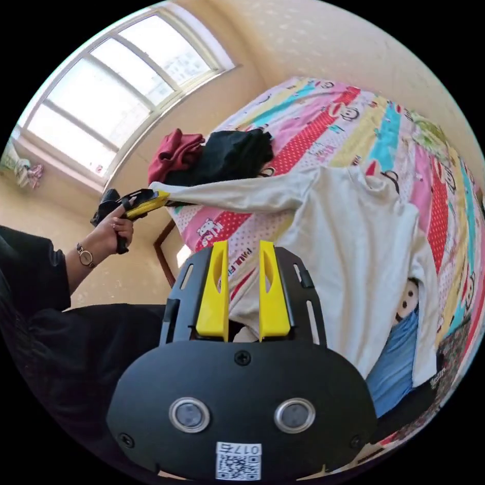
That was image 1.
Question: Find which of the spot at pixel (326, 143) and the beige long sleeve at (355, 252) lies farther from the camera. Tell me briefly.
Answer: Looks like the spot at pixel (326, 143).

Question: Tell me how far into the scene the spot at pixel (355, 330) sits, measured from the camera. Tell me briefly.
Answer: About 0.254 m from the camera.

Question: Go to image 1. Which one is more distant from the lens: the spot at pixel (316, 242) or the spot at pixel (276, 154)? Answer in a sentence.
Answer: The spot at pixel (276, 154) sits farther back.

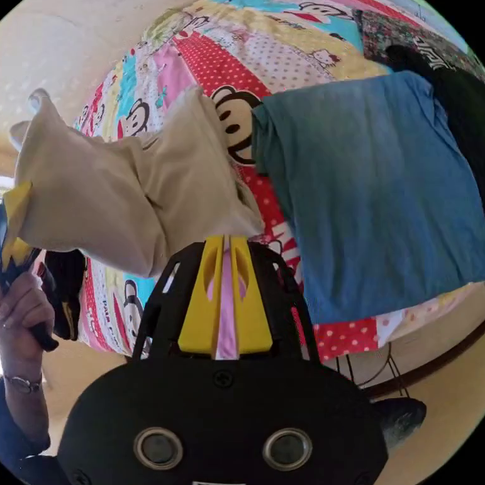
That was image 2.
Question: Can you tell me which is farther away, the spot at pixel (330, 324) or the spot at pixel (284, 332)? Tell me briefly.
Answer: Probably the spot at pixel (330, 324).

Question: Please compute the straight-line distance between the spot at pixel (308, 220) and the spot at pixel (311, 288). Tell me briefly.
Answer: Close to 0.069 m.

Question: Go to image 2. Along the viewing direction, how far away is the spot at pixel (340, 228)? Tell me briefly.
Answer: Roughly 0.164 m.

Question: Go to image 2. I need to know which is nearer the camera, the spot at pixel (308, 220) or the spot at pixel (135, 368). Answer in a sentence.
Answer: The nearer one is the spot at pixel (135, 368).

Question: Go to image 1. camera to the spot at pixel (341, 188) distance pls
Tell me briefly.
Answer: Around 0.383 m.

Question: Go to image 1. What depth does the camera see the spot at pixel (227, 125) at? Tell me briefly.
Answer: 0.742 m from the camera.

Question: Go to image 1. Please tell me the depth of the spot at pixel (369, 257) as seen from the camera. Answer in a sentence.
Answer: The depth is 0.300 m.

